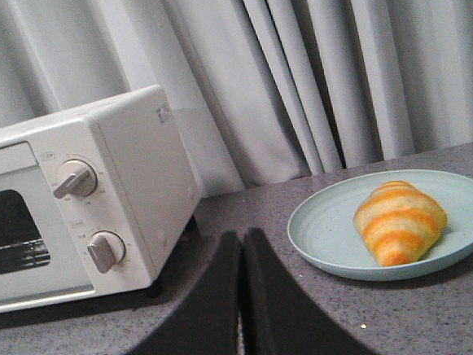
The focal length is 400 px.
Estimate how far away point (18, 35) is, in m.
0.689
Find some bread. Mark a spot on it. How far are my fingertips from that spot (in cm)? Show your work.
Where the fingertips would meet: at (248, 259), depth: about 11.7 cm
Bread: at (399, 221), depth: about 36.0 cm
Ahead = object depth - fingertip depth = 36.0 - 11.7 = 24.3 cm
Right of the fingertips: about 13.7 cm
Down from the fingertips: about 3.1 cm
Distance = sqrt(ahead^2 + right^2 + down^2) = sqrt(24.3^2 + 13.7^2 + 3.1^2) = 28.1 cm
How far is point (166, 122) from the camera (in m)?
0.519
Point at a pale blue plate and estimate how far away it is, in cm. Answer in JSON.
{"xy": [322, 233], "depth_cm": 45.5}
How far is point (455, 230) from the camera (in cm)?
38.3
